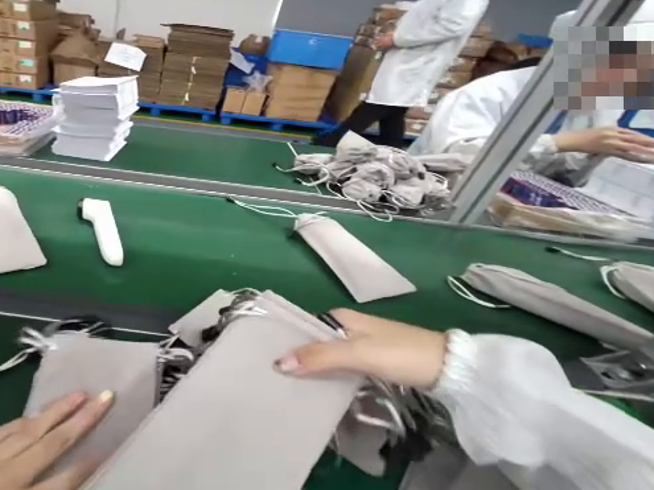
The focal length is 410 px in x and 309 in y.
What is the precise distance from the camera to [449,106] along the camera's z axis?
112.8 centimetres

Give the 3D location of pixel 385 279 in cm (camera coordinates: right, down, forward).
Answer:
(5.9, 4.8, 56.2)

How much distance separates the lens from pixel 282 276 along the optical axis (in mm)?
533

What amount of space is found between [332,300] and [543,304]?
0.24 meters

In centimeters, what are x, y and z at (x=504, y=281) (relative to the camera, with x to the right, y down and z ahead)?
(19.2, 4.7, 61.7)

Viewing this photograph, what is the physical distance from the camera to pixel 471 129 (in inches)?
42.88

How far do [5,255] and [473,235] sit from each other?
2.376ft

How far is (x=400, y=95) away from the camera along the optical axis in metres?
2.49

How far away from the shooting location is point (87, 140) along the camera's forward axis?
60.3 centimetres

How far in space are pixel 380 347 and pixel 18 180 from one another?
1.917 ft

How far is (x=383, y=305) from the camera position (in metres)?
0.57

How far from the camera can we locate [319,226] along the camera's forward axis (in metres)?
0.60

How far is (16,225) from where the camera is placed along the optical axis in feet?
1.35

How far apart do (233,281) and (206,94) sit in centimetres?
308.7

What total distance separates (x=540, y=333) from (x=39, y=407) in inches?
20.49

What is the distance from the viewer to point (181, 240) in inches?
20.34

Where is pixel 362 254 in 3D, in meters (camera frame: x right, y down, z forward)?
(0.038, 0.013, 0.579)
